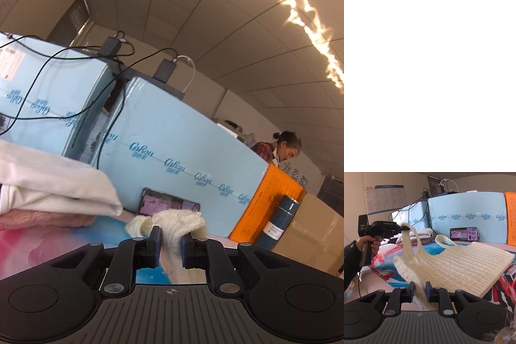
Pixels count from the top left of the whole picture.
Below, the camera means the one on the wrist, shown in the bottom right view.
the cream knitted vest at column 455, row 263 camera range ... 26.9 centimeters
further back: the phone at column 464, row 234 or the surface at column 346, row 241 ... the surface at column 346, row 241
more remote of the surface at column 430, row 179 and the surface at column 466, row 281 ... the surface at column 430, row 179
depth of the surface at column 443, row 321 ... 4.8 centimeters
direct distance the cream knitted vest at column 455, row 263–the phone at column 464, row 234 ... 31.7 centimeters
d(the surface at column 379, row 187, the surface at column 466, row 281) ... 279.3 centimeters
